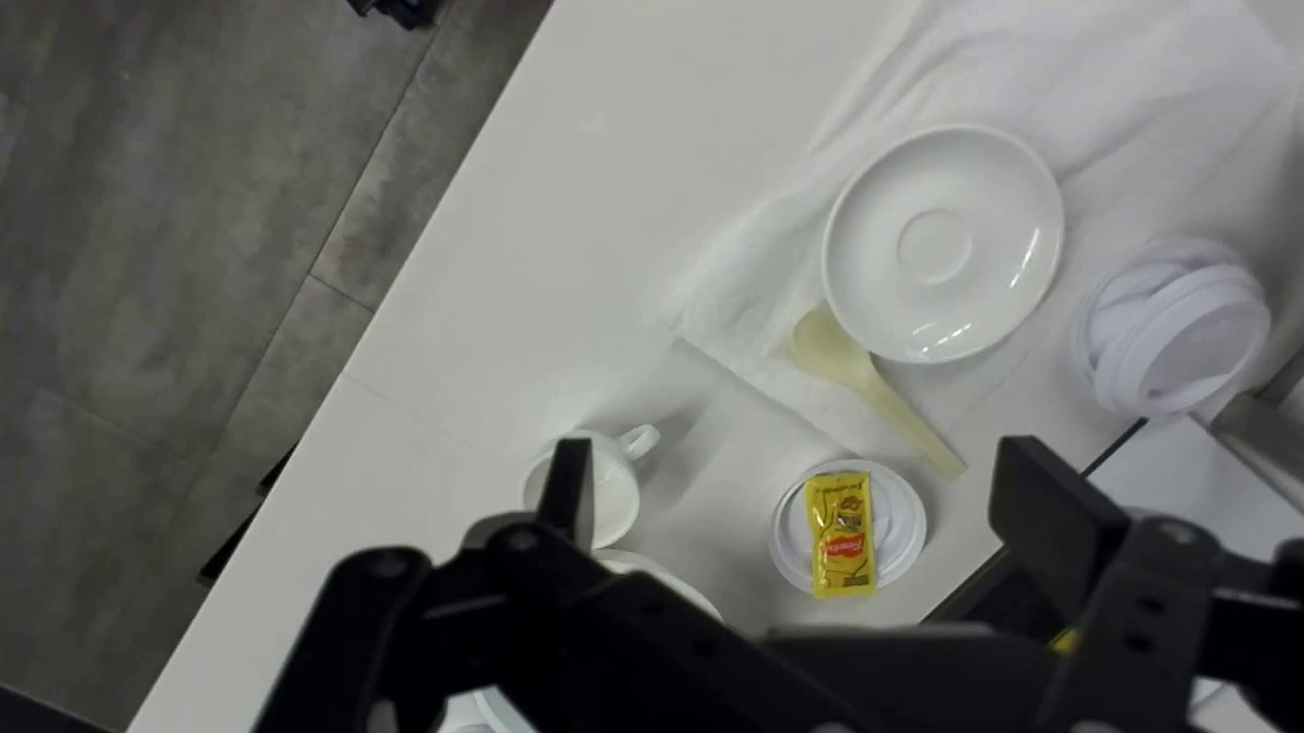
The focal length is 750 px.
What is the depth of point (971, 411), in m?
0.42
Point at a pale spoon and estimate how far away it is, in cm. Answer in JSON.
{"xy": [865, 387], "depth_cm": 40.7}
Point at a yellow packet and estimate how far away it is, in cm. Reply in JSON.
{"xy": [841, 534], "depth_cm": 43.9}
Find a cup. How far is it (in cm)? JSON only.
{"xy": [613, 493], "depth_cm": 41.4}
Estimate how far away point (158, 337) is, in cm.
136.1
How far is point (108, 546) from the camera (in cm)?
153.5
